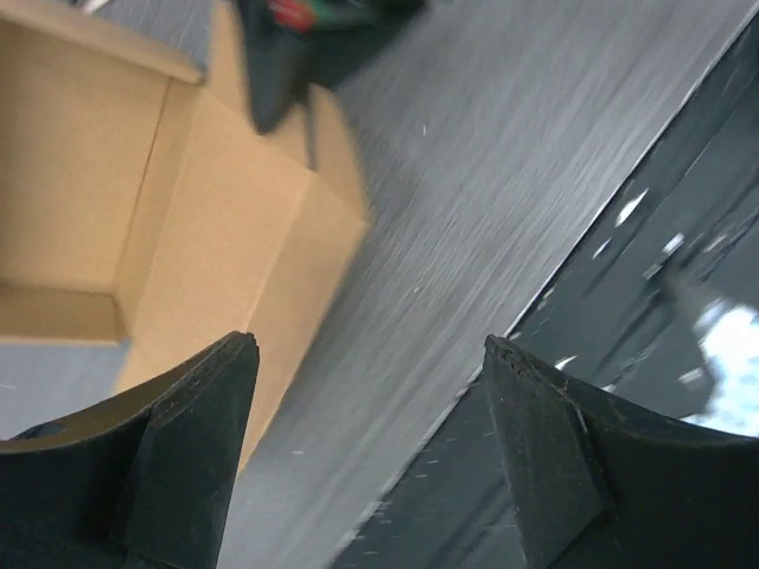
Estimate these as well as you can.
Does the box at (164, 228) lie left or right of the jaws?
left

Is the gripper going to be short of the box even after moving 0.18 m in the direction it points? (Y/N)
N

